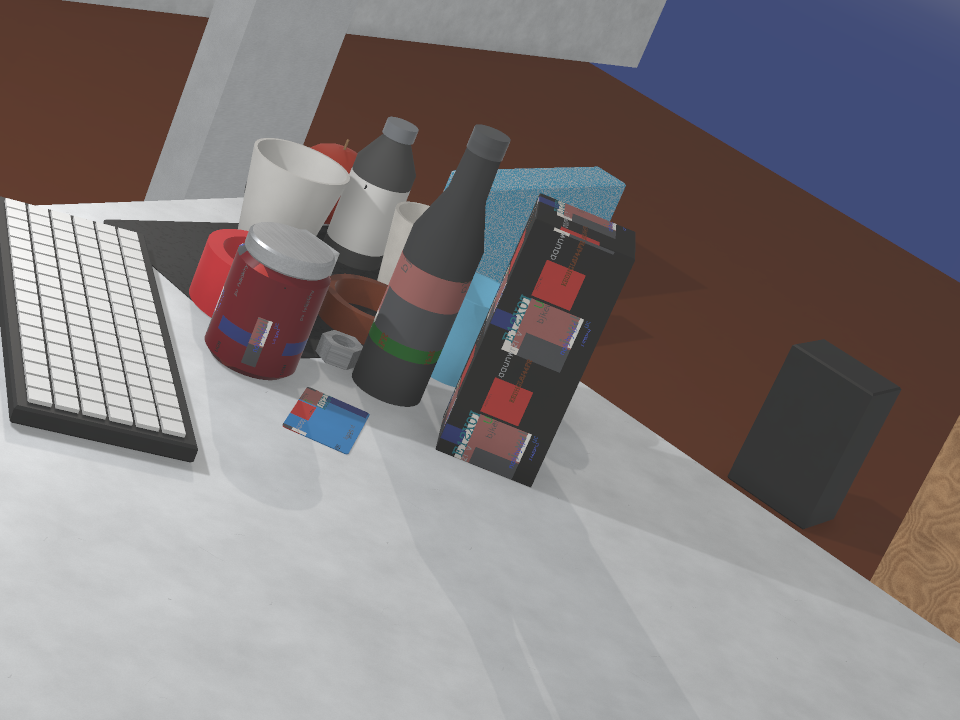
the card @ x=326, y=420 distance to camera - 159 centimeters
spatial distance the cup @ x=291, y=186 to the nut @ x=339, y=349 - 19 centimeters
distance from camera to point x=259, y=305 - 158 centimeters
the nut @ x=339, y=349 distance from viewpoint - 168 centimeters
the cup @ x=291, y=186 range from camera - 180 centimeters
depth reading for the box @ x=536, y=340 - 158 centimeters
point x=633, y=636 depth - 147 centimeters
